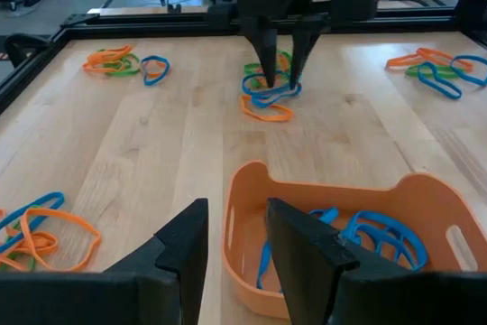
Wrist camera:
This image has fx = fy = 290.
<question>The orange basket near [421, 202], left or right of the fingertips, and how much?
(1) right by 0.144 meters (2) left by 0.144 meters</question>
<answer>1</answer>
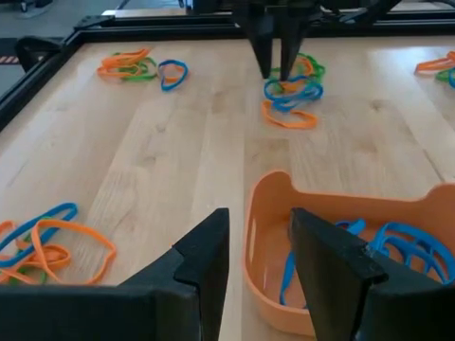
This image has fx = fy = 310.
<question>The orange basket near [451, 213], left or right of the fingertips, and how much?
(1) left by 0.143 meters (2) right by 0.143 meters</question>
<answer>2</answer>
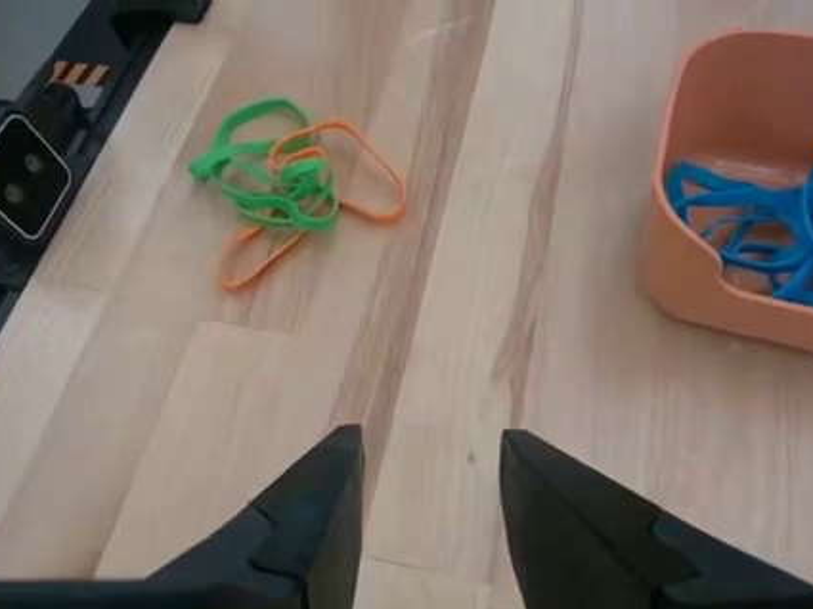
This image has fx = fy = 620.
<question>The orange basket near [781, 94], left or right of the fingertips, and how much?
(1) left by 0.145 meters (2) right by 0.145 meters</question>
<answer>2</answer>
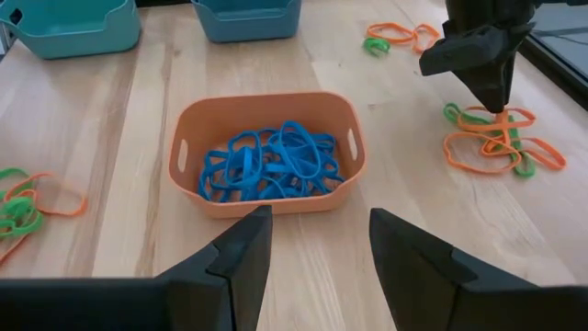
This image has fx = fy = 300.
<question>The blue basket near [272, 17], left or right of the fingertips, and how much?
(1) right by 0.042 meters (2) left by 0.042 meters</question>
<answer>2</answer>
